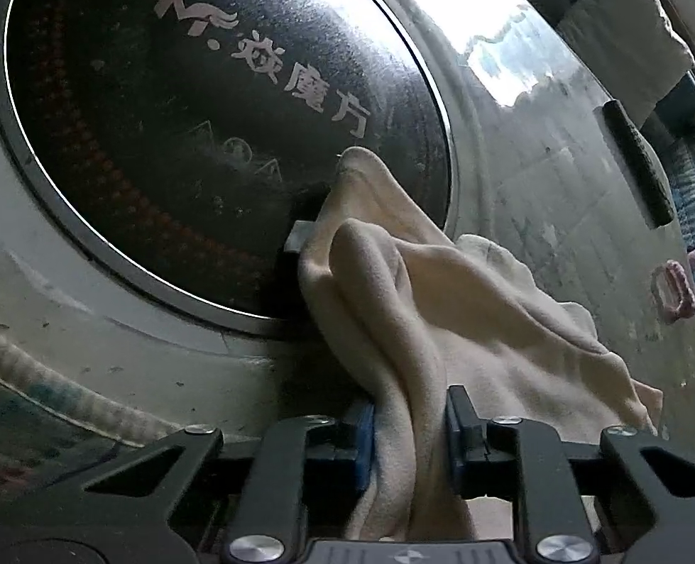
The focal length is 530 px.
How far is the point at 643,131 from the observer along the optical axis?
197.3cm

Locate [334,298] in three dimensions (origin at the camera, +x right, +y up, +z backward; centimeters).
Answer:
(-0.4, -0.5, -17.0)

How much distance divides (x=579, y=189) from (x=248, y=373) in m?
0.332

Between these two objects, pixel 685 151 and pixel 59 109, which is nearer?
pixel 59 109

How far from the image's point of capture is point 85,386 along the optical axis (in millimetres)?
128

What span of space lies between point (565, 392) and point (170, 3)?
246 mm

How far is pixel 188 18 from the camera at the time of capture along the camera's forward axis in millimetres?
193

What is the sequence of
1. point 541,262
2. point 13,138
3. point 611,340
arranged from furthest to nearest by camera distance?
point 611,340 → point 541,262 → point 13,138

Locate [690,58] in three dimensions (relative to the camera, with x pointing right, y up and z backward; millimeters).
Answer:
(1341, 899, -1642)

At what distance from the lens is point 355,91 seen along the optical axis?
0.246m

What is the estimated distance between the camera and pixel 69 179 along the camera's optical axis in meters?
0.145

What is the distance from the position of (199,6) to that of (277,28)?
0.042 meters

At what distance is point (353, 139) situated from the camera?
0.235 m

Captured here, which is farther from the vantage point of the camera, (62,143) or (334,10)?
(334,10)

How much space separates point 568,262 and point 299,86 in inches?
8.43

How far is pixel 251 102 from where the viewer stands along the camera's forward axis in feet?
0.662

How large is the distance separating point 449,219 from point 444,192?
17 mm

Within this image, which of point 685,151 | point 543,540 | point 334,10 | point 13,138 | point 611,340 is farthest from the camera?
point 685,151

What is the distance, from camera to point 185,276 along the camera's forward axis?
162 mm

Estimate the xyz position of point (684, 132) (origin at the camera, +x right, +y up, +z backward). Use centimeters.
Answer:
(151.3, 68.4, -197.6)

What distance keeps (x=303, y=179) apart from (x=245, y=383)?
86 mm

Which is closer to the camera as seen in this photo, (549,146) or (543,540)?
(543,540)

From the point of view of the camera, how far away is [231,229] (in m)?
0.178
